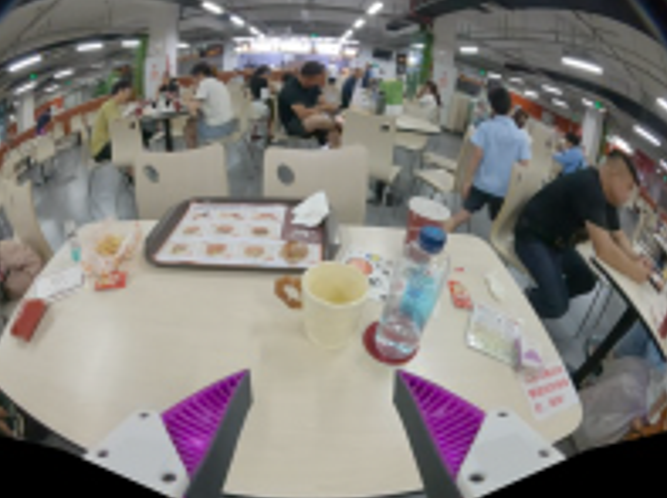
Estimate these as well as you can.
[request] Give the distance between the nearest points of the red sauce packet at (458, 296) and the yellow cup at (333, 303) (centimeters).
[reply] around 21.4cm
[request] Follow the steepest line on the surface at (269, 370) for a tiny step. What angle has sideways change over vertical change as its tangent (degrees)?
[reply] around 90 degrees
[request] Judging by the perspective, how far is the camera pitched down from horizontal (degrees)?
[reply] around 35 degrees
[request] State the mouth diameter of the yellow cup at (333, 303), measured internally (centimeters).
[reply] around 8.1cm
